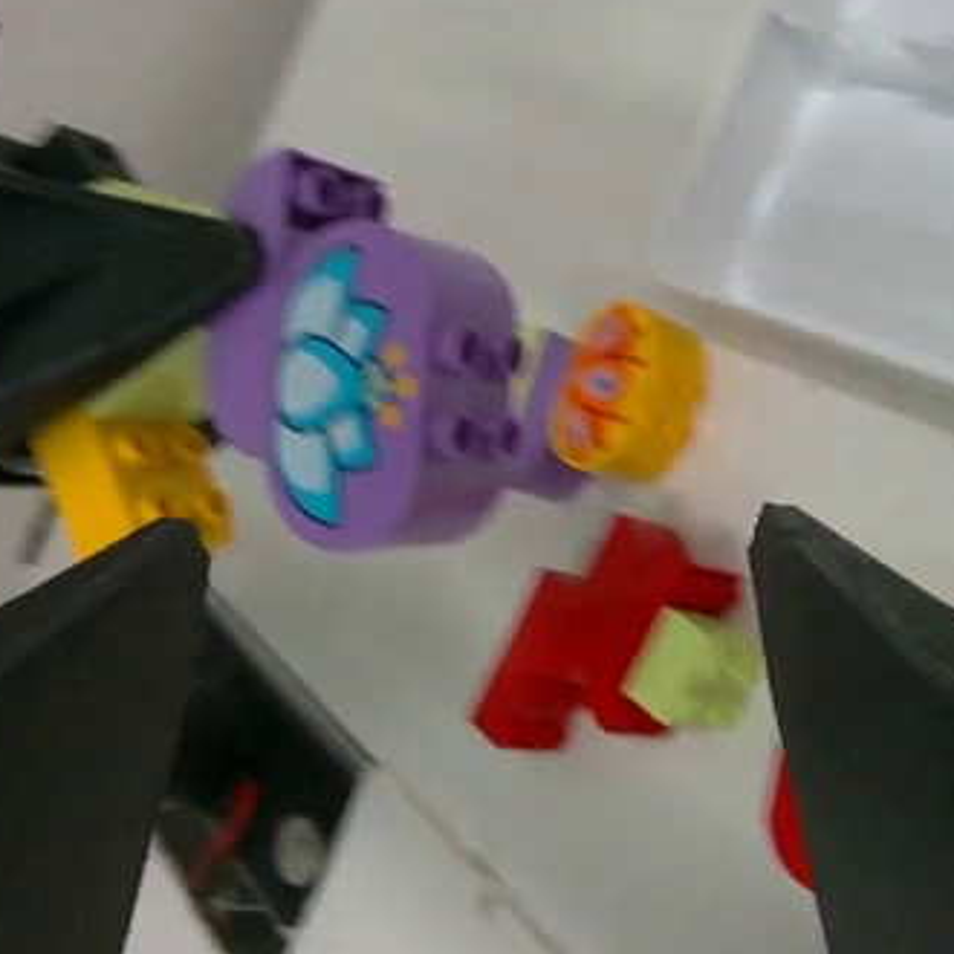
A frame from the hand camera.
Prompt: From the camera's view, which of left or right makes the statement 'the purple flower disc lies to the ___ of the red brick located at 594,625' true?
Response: left

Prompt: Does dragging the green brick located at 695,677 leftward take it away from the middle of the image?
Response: no

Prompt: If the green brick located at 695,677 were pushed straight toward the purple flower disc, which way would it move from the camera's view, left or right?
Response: left

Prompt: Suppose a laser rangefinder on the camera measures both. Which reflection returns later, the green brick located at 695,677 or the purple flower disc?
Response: the green brick

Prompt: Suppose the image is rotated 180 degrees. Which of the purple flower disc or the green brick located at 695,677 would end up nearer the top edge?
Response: the green brick

